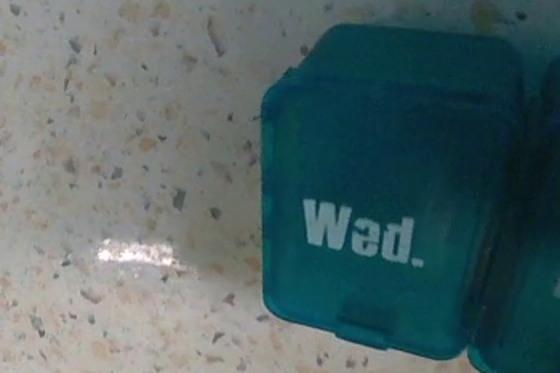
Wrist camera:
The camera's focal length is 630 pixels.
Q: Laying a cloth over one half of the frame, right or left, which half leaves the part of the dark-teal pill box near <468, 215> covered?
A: right
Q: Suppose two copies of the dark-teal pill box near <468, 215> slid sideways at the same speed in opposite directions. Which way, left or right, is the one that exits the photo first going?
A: right
